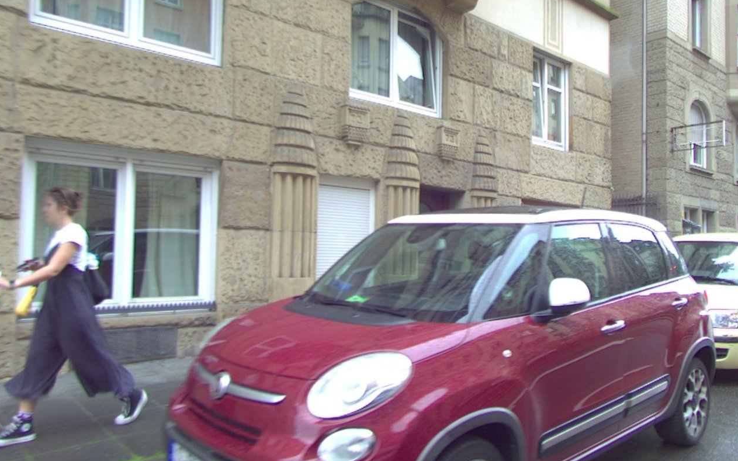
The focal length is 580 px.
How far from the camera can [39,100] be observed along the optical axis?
550cm

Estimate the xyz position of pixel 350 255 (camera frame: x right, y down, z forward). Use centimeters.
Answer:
(-12, 16, 390)

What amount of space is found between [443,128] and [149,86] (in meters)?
4.52

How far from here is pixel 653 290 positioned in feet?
12.4

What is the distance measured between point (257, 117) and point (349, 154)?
1.43m

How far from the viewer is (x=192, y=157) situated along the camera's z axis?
6650 mm

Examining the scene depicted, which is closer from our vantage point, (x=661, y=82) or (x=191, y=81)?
(x=191, y=81)

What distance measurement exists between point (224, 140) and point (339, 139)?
1.71 metres

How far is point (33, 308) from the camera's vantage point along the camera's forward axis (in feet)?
13.1

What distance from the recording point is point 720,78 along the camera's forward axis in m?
17.1

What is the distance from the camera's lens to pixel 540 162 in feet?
35.7

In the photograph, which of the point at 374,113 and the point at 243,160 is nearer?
the point at 243,160

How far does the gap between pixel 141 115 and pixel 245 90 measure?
4.21 ft

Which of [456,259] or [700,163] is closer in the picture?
[456,259]

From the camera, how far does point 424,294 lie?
14.5ft

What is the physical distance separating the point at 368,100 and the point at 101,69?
354 centimetres

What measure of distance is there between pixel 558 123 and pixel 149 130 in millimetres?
8792

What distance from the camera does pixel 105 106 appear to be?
5.89 m

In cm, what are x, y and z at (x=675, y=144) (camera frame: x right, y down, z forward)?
(788, -214, 1486)

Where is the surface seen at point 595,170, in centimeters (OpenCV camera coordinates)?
(479, -121, 1220)

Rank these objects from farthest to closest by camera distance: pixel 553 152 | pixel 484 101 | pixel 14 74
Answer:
pixel 553 152, pixel 484 101, pixel 14 74

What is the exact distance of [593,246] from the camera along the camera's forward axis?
3.68 m

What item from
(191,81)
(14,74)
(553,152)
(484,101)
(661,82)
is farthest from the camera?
(661,82)
